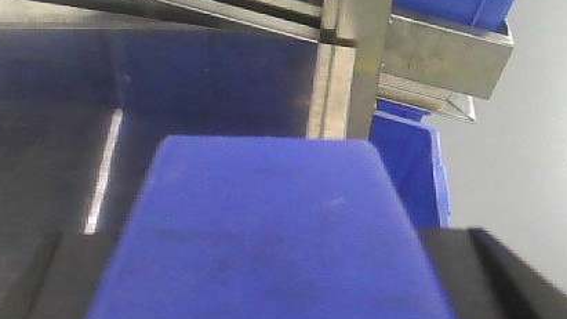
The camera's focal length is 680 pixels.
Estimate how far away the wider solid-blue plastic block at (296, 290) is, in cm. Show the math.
Physical span ≈ 3.9 cm
Edge pixels: (98, 290), (440, 290)
Span in pixels = 440 − 98 = 342 px
Distance from the camera = focal length × physical span ÷ span in pixels = 680 × 3.9 ÷ 342 = 7.8 cm
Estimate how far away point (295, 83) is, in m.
0.592
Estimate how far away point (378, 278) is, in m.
0.079
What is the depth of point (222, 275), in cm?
7.9
